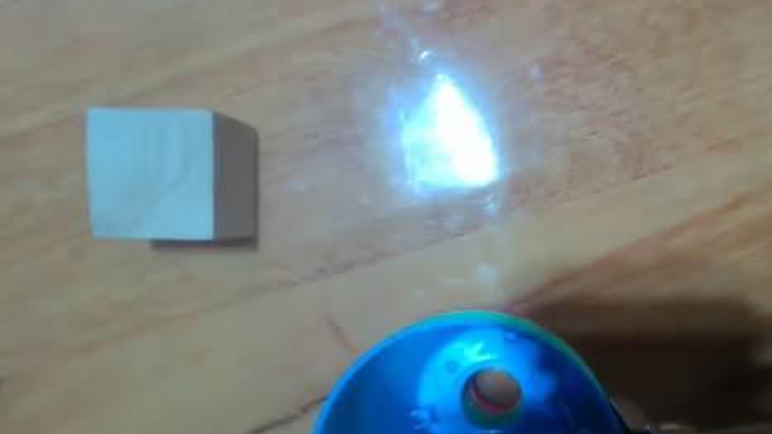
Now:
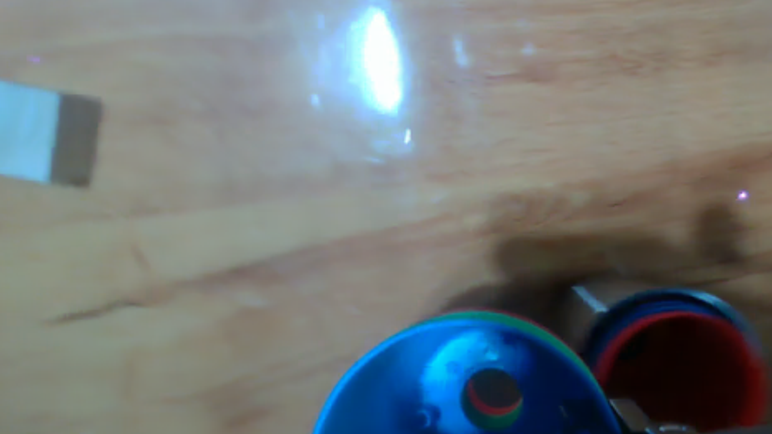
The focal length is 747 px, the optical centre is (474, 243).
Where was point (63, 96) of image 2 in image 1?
[215, 115]
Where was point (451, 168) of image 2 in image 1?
[738, 129]
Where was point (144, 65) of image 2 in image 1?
[304, 72]
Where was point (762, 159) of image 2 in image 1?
out of view
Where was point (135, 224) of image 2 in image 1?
[322, 289]
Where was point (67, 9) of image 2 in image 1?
[194, 18]
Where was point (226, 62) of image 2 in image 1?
[409, 46]
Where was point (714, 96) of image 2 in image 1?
out of view
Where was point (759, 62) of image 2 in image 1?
out of view
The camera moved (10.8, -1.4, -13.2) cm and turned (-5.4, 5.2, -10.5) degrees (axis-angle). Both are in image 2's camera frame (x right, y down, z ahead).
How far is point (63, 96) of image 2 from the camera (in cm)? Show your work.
Match in image 1: (215, 115)
Lens distortion: small
With the camera's turn undone = (215, 115) rotated by (5.4, -5.2, 10.5) degrees = (166, -19)
Disparity in y = -19 - 96 = -115 px
Pixels from centre = -19 - 243 = -262 px
Depth = (focal length * move down - pixels from centre * move ahead) / disparity = (747 * (-1.4) - (-262) * (-13.2)) / (-115) = (-1045.8 - 3458.4) / (-115) = -4504.2 / (-115) = 39.2 cm
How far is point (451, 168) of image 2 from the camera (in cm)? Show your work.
Match in image 1: (738, 129)
Lens distortion: small
With the camera's turn undone = (738, 129) rotated by (5.4, -5.2, 10.5) degrees = (690, 104)
Disparity in x = 690 - 451 = 239 px
Pixels from centre = 690 - 474 = 216 px
Depth = (focal length * move right - pixels from centre * move ahead) / disparity = (747 * 10.8 - 216 * (-13.2)) / 239 = (8067.6 - (-2851.2)) / 239 = 10918.8 / 239 = 45.7 cm
